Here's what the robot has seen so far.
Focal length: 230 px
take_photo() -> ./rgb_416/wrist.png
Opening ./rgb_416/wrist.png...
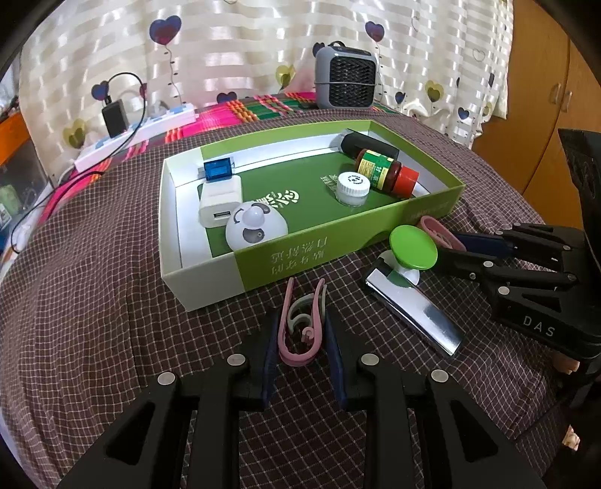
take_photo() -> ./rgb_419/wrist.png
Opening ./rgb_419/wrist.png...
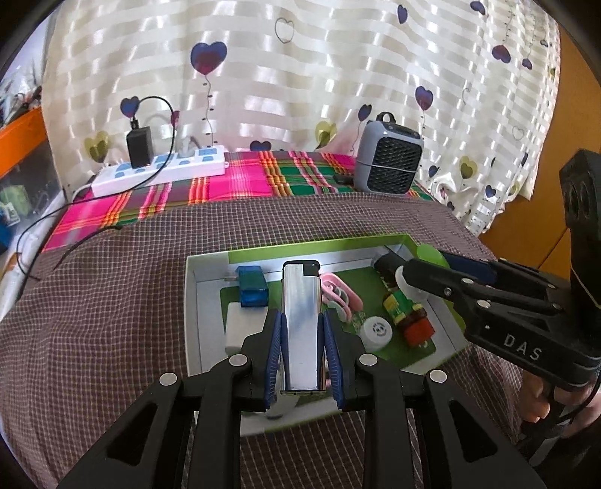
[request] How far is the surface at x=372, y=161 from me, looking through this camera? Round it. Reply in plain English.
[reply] Maybe 13 inches.
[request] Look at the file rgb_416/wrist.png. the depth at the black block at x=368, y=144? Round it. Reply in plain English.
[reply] Somewhere near 8 inches.
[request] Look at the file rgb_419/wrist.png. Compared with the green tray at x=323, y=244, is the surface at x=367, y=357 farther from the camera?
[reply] No
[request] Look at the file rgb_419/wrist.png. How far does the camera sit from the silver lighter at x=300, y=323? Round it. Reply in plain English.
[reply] Close to 5 inches.
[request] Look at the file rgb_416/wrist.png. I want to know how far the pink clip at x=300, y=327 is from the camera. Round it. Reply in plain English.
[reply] About 5 inches from the camera.
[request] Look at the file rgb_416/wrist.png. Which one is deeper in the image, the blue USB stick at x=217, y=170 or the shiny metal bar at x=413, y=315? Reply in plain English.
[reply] the blue USB stick
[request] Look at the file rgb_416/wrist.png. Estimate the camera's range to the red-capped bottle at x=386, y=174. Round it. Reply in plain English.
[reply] 7 inches or so.
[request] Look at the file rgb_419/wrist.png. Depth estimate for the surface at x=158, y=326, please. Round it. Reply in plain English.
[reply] Somewhere near 7 inches.
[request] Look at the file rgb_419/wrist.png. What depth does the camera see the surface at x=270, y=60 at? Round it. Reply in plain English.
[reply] It's about 12 inches away.
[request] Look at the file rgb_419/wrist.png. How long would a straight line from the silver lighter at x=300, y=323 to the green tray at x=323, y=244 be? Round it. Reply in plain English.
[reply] Close to 5 inches.
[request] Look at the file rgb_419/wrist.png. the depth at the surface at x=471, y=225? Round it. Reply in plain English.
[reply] About 29 inches.
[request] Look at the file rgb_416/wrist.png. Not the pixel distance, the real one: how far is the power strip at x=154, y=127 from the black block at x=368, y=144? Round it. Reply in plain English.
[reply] ~14 inches
